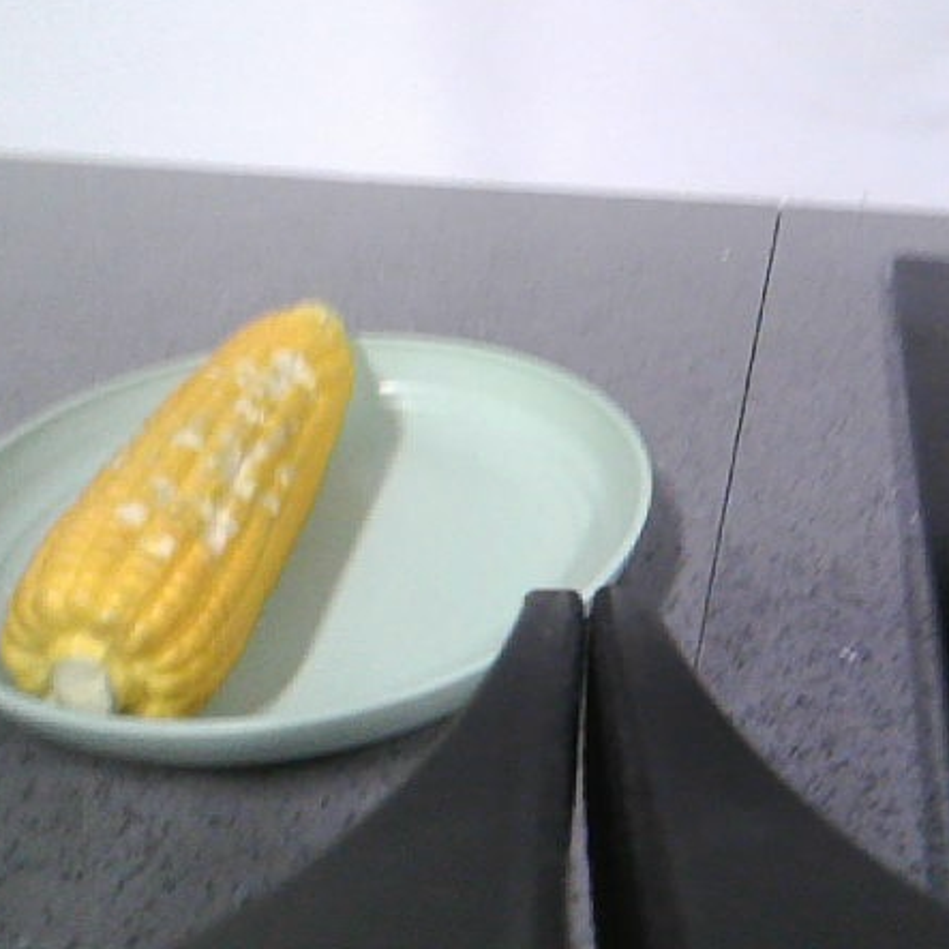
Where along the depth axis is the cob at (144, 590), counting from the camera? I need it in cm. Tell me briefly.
Around 23.0cm.
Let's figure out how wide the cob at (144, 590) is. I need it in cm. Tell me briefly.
The cob at (144, 590): about 4.7cm.
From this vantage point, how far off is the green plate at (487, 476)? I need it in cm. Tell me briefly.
Maybe 32.3cm.
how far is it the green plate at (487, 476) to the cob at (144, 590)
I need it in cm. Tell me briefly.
Just about 11.5cm.
